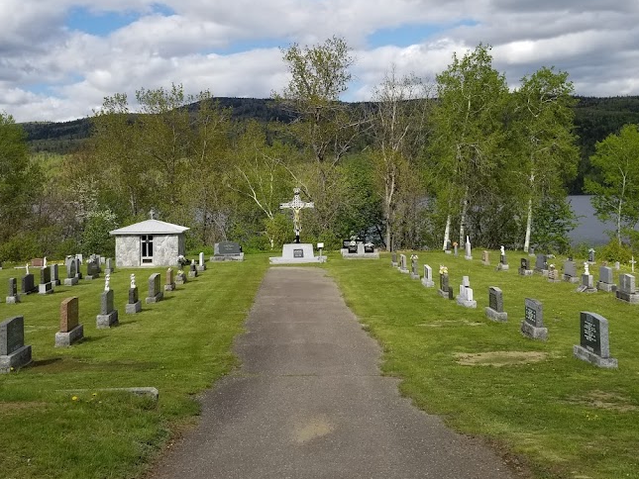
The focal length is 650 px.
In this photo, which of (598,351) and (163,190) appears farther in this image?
(163,190)

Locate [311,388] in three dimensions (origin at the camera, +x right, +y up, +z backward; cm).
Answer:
(-16, -270, -1218)

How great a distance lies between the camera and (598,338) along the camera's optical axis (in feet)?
45.0

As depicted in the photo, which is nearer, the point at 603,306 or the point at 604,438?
the point at 604,438

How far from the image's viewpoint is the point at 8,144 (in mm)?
54553

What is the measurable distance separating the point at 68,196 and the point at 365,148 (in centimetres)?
2736

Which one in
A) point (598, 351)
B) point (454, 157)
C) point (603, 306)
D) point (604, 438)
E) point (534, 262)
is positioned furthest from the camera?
point (454, 157)

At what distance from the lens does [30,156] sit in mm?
61259

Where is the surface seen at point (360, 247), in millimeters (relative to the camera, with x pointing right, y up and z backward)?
(2581, -488, -42532)

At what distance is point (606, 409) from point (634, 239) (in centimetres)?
4556

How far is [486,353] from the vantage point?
15275 millimetres

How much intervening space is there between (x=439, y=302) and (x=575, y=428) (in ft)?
45.8

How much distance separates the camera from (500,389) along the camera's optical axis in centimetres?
1200

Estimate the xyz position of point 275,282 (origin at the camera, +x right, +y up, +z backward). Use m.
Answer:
(-2.01, -1.93, -29.99)

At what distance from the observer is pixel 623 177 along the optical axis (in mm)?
53948

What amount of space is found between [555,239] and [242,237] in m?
25.2

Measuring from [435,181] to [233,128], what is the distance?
2177 centimetres

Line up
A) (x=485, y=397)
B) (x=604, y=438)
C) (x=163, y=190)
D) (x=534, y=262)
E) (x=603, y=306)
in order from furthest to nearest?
(x=163, y=190) → (x=534, y=262) → (x=603, y=306) → (x=485, y=397) → (x=604, y=438)

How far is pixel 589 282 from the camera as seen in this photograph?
2586cm

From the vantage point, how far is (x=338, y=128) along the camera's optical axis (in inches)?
1948

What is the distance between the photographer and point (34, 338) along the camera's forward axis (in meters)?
17.4

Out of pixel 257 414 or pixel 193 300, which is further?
pixel 193 300

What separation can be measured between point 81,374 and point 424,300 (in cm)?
1408
